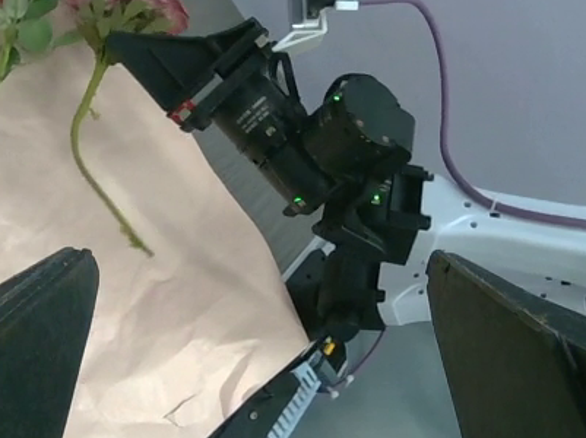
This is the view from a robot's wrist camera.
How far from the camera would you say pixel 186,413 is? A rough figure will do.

538 mm

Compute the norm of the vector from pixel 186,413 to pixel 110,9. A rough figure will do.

384 mm

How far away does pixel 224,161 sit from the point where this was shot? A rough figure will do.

702 mm

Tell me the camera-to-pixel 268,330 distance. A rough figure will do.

605 mm

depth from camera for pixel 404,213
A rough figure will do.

451 mm

